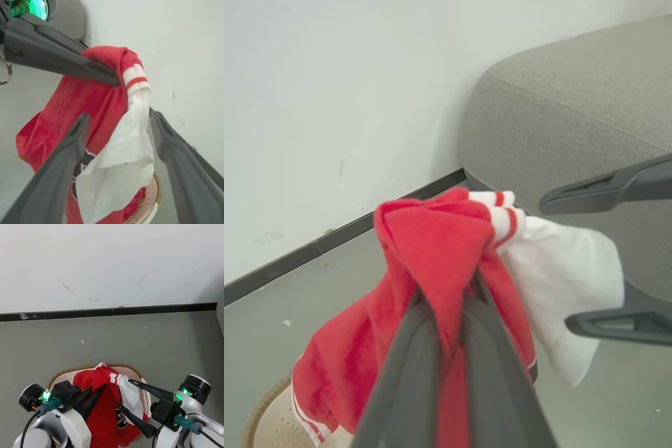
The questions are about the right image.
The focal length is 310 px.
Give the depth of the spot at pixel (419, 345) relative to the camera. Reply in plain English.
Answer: Maybe 6.6 centimeters.
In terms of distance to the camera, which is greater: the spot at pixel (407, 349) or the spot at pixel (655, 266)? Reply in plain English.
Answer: The spot at pixel (655, 266).
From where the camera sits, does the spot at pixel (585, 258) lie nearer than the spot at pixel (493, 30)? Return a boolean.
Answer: true
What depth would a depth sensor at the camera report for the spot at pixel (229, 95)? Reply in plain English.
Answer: Roughly 40.0 centimeters from the viewpoint.
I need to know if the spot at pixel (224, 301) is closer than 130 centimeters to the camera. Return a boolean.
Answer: true
